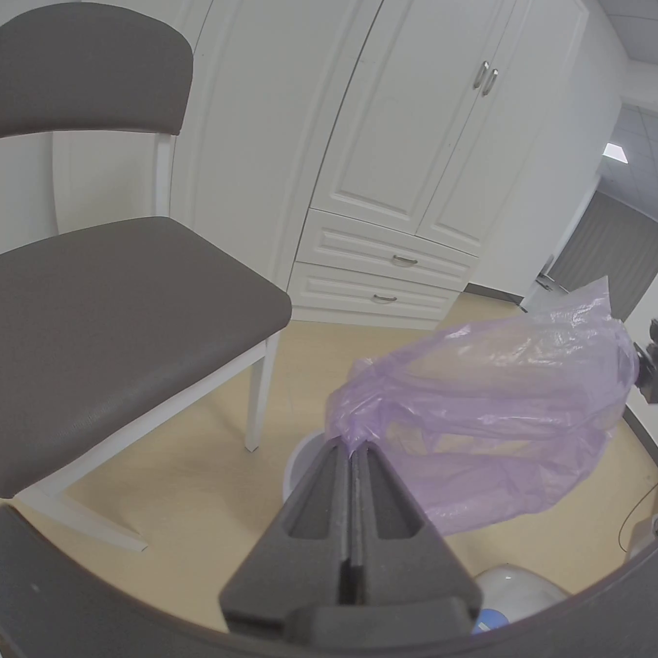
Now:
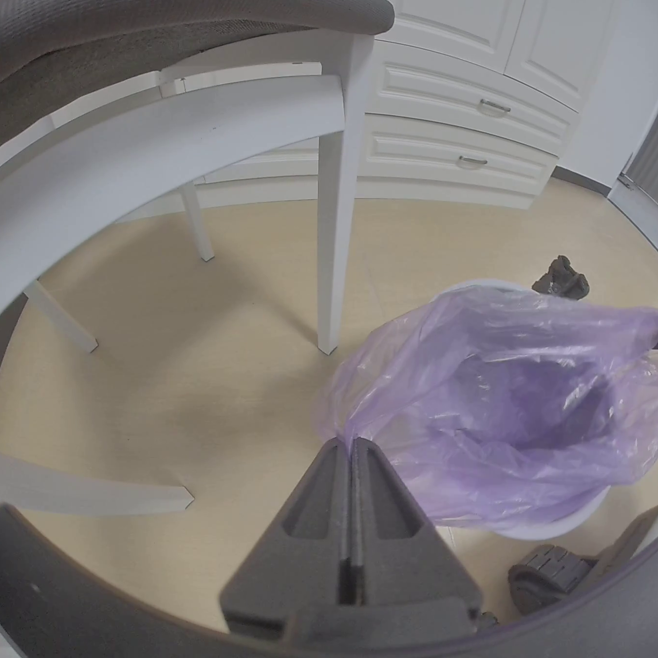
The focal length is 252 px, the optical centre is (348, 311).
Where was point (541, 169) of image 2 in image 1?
[445, 300]
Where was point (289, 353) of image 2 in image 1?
[222, 447]
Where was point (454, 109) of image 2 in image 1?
[371, 262]
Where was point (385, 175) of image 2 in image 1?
[313, 305]
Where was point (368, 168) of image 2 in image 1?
[301, 300]
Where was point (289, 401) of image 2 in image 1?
[220, 482]
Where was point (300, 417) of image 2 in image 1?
[227, 494]
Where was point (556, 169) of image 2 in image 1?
[467, 289]
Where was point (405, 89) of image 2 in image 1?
[335, 247]
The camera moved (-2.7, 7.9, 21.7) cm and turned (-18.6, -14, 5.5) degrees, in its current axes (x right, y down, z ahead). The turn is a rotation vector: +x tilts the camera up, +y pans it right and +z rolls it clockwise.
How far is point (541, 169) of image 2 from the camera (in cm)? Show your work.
In image 1: (445, 300)
Lens distortion: too large to triangulate
Estimated depth ≈ 71.2 cm
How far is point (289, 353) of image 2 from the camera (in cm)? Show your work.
In image 1: (222, 447)
Lens distortion: too large to triangulate
Estimated depth ≈ 42.6 cm
